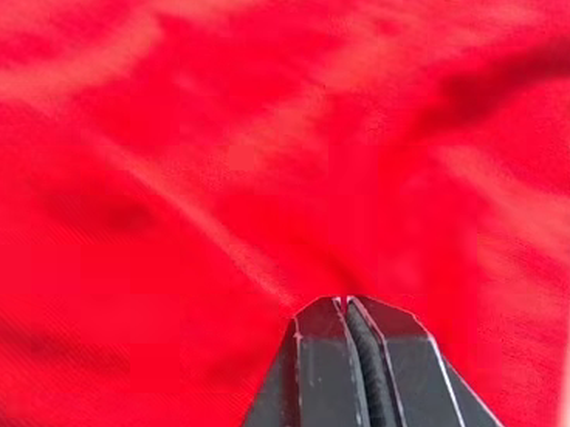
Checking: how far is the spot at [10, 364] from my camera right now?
8.3cm.
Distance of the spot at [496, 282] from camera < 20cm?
Yes.
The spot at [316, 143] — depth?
12.0cm.
